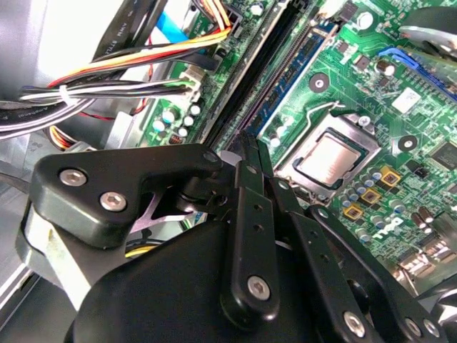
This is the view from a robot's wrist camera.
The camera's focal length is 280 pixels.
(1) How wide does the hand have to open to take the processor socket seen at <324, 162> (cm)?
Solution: 5.6cm
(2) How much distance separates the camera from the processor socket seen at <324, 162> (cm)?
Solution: 19.4cm
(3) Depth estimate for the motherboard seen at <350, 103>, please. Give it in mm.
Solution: 177mm
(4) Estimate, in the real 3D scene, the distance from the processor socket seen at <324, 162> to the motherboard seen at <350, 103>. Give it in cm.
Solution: 4.2cm
